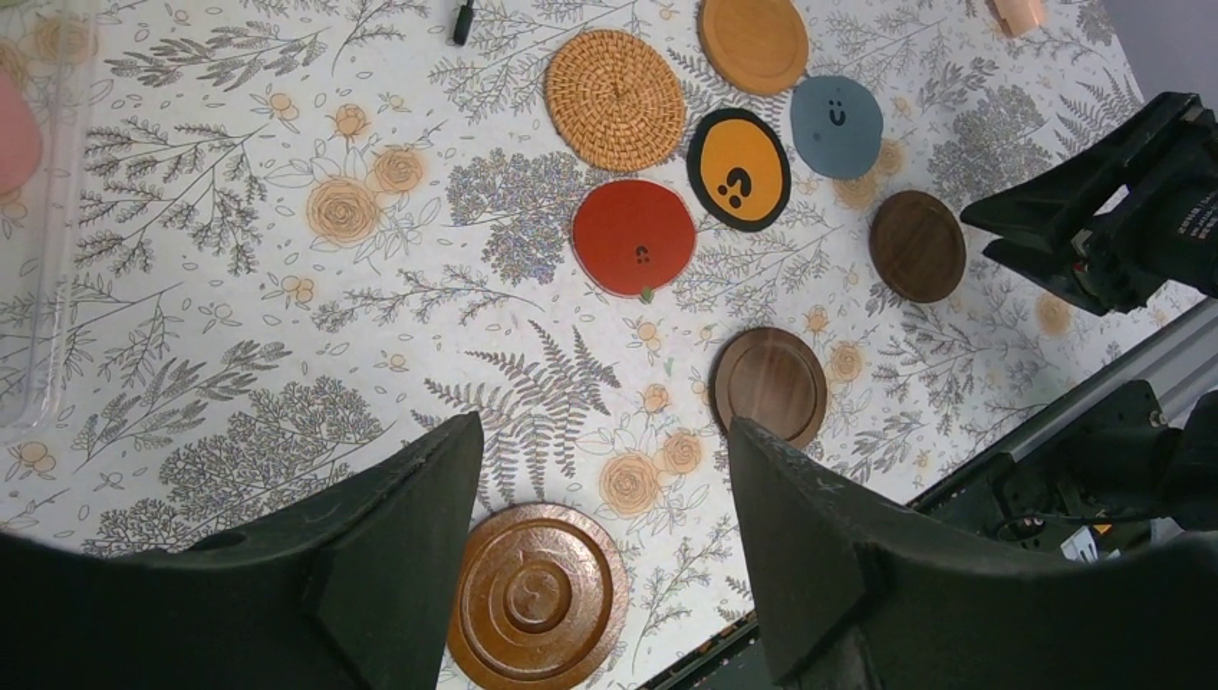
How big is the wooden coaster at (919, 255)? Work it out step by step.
Actual size ≈ 8.9 cm
Edges: (917, 191), (917, 302)
Apparent size = 302 − 191 = 111 px
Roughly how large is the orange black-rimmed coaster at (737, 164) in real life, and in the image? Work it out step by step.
Actual size ≈ 8.9 cm
Edges: (711, 114), (767, 226)
Apparent size = √((767 − 711)² + (226 − 114)²) = 125 px
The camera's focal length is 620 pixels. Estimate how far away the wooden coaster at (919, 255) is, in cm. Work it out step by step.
Distance = focal length × actual size ÷ apparent size = 620 × 8.9 ÷ 111 = 49.7 cm
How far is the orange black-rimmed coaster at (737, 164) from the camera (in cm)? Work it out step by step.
Distance = focal length × actual size ÷ apparent size = 620 × 8.9 ÷ 125 = 44.1 cm
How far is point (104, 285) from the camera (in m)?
0.317
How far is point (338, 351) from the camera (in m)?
0.348
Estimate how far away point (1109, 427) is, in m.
0.502
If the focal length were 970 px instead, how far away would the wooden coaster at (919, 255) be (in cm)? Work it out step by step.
Distance = focal length × actual size ÷ apparent size = 970 × 8.9 ÷ 111 = 77.8 cm
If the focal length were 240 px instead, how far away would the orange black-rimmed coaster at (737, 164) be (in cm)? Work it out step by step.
Distance = focal length × actual size ÷ apparent size = 240 × 8.9 ÷ 125 = 17.1 cm
